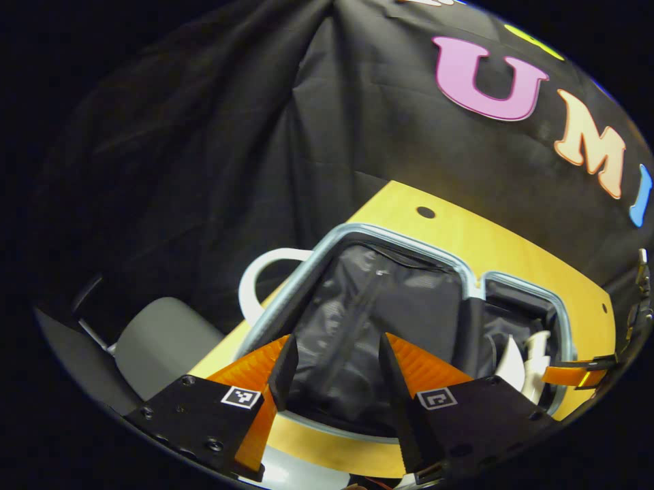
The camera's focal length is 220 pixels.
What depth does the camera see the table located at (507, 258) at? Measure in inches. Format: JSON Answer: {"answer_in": 16.5}
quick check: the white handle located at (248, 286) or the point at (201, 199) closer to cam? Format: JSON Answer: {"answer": "white handle located at (248, 286)"}
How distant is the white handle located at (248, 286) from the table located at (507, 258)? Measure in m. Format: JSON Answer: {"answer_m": 0.584}
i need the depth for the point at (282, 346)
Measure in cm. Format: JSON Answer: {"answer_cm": 11.9}
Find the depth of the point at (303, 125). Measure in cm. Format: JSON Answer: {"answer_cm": 64.4}
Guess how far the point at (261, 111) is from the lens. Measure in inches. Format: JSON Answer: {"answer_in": 21.5}
